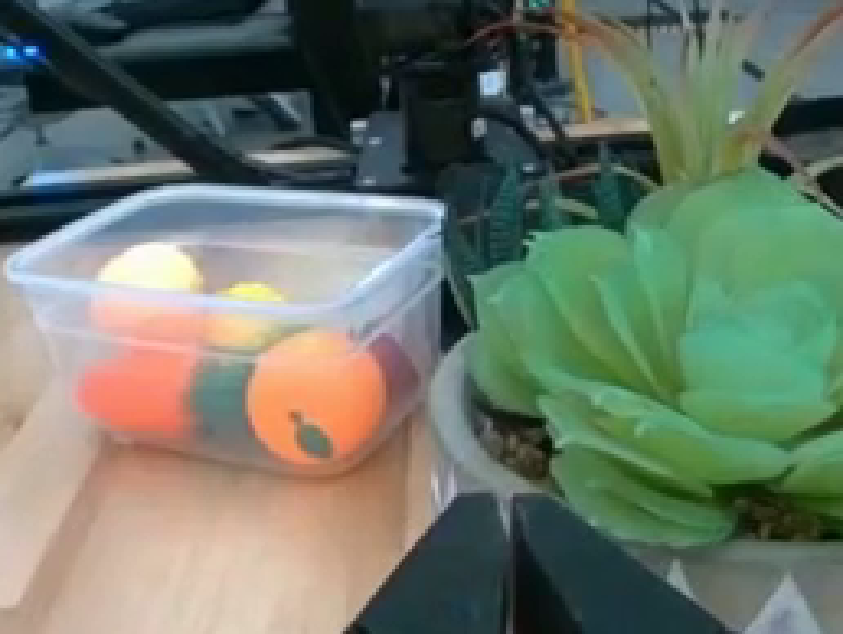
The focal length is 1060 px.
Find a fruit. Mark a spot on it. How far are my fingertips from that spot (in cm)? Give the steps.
Where the fingertips would meet: pixel (523, 535), depth ~ 10.9 cm
Fruit: pixel (318, 390), depth ~ 41.0 cm
Ahead = object depth - fingertip depth = 41.0 - 10.9 = 30.1 cm
Right of the fingertips ~ -5.0 cm
Down from the fingertips ~ -0.5 cm
Straight-line distance = sqrt(ahead**2 + right**2 + down**2) = sqrt(30.1**2 + (-5.0)**2 + (-0.5)**2) = 30.5 cm
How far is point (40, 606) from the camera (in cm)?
37.5
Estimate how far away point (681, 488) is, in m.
0.17
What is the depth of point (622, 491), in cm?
16.5
